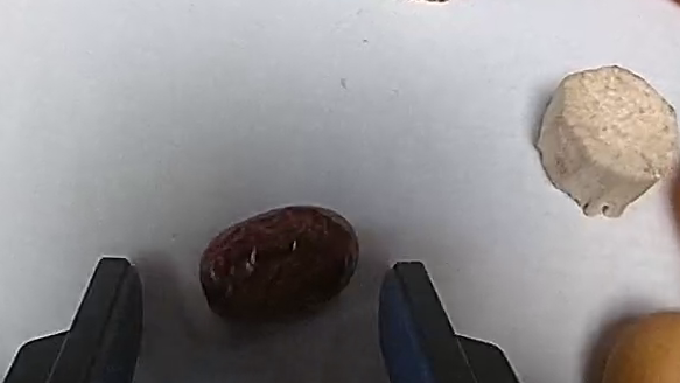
If the tan round fruit at pixel (664, 382) and the dark red date swapped places, which way would the tan round fruit at pixel (664, 382) have to move across the image, left or right? Answer: Left
Should I tell a person facing the camera to turn to their right from the dark red date to find the tan round fruit at pixel (664, 382)? Answer: No
If the items were numbered upward starting from the bottom of the picture, which of the tan round fruit at pixel (664, 382) or the dark red date gets the larger number? Answer: The dark red date
